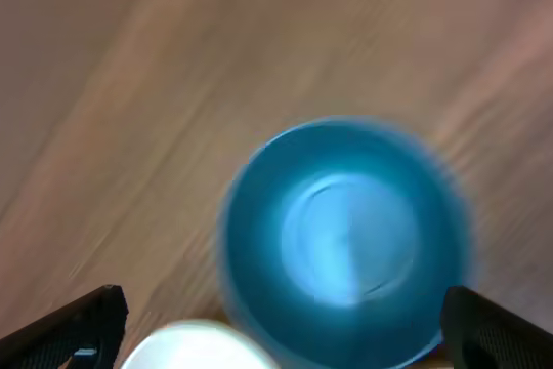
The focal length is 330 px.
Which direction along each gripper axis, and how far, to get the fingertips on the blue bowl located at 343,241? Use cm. The fingertips will meet the blue bowl located at 343,241 after a gripper-frame move of 5.2 cm right, 8.5 cm down and 15.6 cm forward.
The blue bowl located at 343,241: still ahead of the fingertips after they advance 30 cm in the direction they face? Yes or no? No
